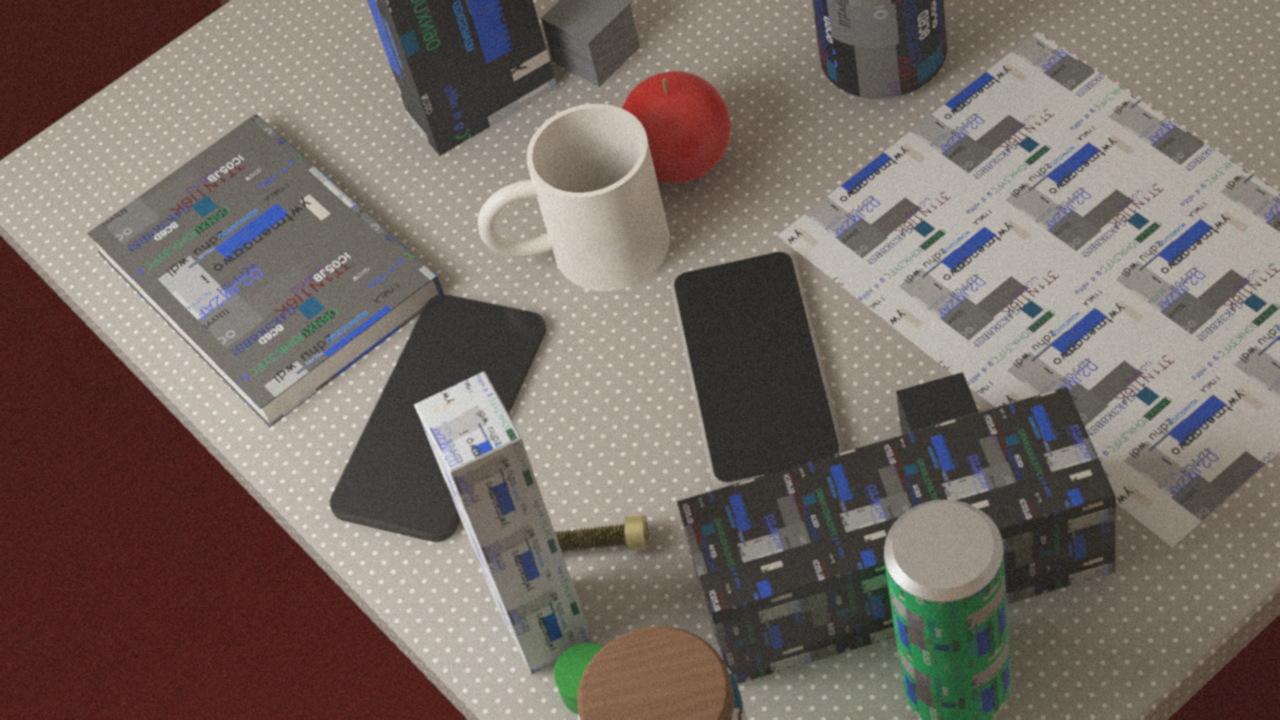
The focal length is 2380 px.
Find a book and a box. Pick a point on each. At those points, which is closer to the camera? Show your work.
Book: at (265, 268), depth: about 137.5 cm
Box: at (505, 519), depth: about 110.4 cm
Comparison: 110.4 < 137.5
Closer: box
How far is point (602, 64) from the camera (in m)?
1.435
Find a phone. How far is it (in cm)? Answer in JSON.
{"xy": [393, 433], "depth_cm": 130.5}
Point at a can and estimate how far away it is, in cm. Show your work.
Pixel: (950, 611)
Edges: (893, 614), (1006, 607)
Size in the image = sqrt((1006 - 893)^2 + (614 - 607)^2) = 113 px
Real size: about 5.1 cm
Distance = focal length * real size / size in the image = 2380 * 5.1 / 113 = 107.4 cm
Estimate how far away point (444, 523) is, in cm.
126.5
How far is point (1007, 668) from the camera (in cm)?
113.5
